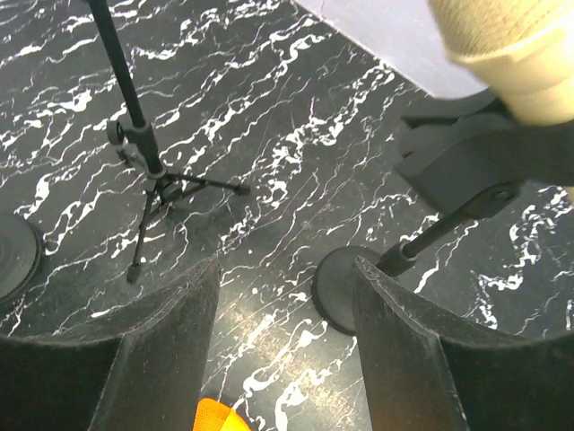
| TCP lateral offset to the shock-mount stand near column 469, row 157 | 8.6 cm right |
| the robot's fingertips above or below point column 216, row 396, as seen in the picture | above |
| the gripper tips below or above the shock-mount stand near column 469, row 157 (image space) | below |
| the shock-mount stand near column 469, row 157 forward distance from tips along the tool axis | 4.6 cm |
